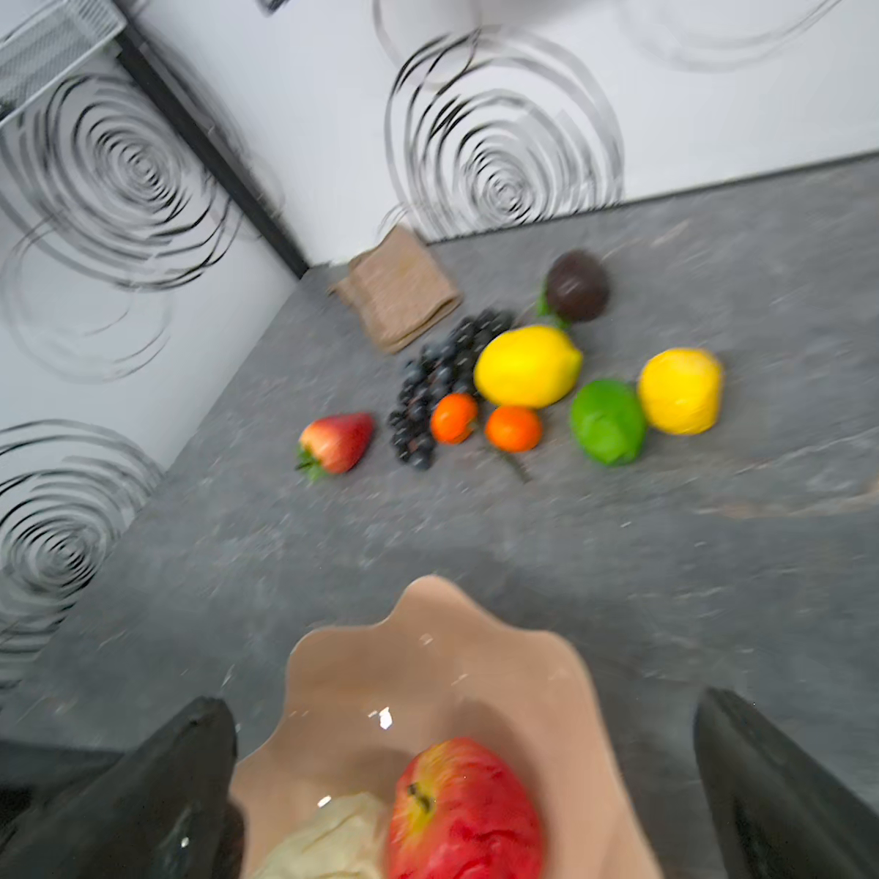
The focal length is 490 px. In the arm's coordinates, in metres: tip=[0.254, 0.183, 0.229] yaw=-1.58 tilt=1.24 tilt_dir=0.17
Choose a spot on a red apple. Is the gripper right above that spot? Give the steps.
Red apple: pixel (462, 806)
Where the gripper would land: (637, 814)
Offset right in the image ≈ -0.071 m
Offset up in the image ≈ 0.004 m
Image right, in the arm's axes = (cos(yaw), sin(yaw)) = (cos(-1.58), sin(-1.58)) = (-0.009, -1.000)
Image up, in the arm's axes = (-sin(yaw), cos(yaw)) = (1.000, -0.009)
Move = offset right × image right + offset up × image up = -0.071 × (-0.009, -1.000) + 0.004 × (1.000, -0.009) = (0.005, 0.071) m
New position = tip + move = (0.254, 0.183) + (0.005, 0.071) = (0.259, 0.254) m
Length of the move = √(0.005² + 0.071²) = 0.071 m
Lined up (within 0.02 m)? 0.071 ≥ 0.02, so no
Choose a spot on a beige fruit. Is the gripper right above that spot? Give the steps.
Beige fruit: pixel (330, 836)
Where the gripper would land: (637, 814)
Offset right in the image ≈ -0.146 m
Offset up in the image ≈ -0.002 m
Image right, in the arm's axes = (cos(yaw), sin(yaw)) = (cos(-1.58), sin(-1.58)) = (-0.009, -1.000)
Image up, in the arm's axes = (-sin(yaw), cos(yaw)) = (1.000, -0.009)
Move = offset right × image right + offset up × image up = -0.146 × (-0.009, -1.000) + (-0.002) × (1.000, -0.009) = (-0.001, 0.146) m
New position = tip + move = (0.254, 0.183) + (-0.001, 0.146) = (0.253, 0.329) m
Length of the move = √((-0.001)² + 0.146²) = 0.146 m
Lined up (within 0.02 m)? 0.146 ≥ 0.02, so no
